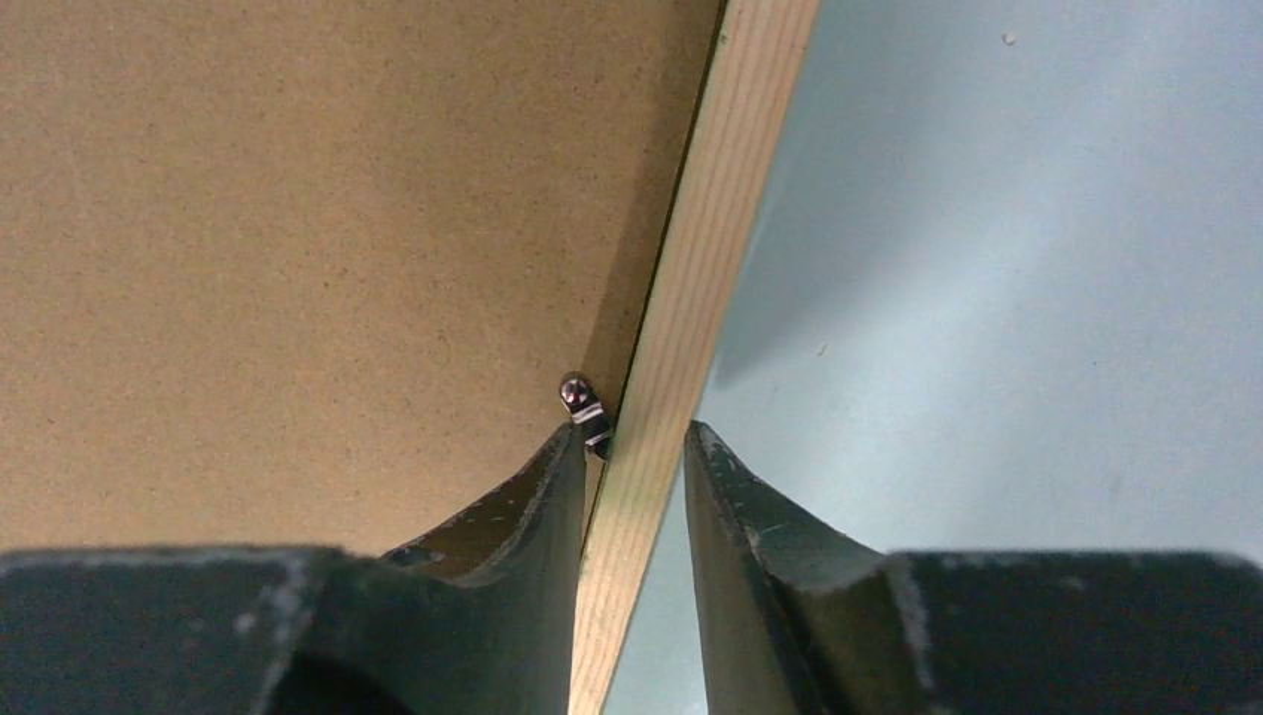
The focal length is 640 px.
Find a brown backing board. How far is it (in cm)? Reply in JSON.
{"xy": [335, 192], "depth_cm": 13.7}
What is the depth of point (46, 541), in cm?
17.6
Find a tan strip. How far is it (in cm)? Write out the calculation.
Position in the image: (699, 245)
Opposite edges: (640, 342), (710, 362)
Apparent size = sqrt((710 - 640)^2 + (362 - 342)^2) = 73 px
Real size ≈ 1.6 cm
Depth = focal length * real size / apparent size = 640 * 1.6 / 73 = 14.0 cm
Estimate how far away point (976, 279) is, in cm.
14.6
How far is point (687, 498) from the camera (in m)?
0.143
